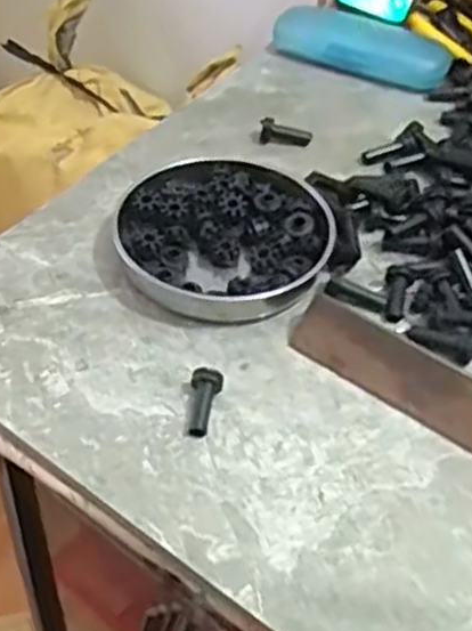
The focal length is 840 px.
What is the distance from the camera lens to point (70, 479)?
1.468 feet

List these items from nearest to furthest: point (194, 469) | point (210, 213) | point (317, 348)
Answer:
1. point (194, 469)
2. point (317, 348)
3. point (210, 213)

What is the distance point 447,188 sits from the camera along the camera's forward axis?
1.993ft

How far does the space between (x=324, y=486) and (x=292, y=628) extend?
0.078 metres

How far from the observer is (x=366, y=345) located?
1.619 ft

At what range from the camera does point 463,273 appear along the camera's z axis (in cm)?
54.8

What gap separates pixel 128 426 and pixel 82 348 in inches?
2.60

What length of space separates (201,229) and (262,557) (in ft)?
0.751

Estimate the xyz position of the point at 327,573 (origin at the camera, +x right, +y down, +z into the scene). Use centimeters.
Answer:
(4.3, 12.5, 41.9)

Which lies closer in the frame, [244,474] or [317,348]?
[244,474]

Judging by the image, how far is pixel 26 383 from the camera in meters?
0.484

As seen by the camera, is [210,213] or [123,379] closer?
[123,379]

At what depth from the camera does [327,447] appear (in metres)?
0.467

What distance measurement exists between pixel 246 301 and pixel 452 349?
0.405 feet

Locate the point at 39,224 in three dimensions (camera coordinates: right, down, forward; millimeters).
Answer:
(-140, -65, 586)

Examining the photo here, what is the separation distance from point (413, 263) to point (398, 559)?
0.204 metres

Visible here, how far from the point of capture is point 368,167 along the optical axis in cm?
64.7

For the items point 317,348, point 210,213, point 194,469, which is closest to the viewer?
point 194,469

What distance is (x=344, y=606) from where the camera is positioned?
1.342 ft

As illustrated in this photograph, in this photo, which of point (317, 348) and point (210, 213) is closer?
point (317, 348)

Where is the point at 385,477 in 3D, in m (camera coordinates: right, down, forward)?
(0.077, 0.085, 0.459)

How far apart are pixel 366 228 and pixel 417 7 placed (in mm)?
312

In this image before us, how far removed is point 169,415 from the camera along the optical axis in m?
0.474
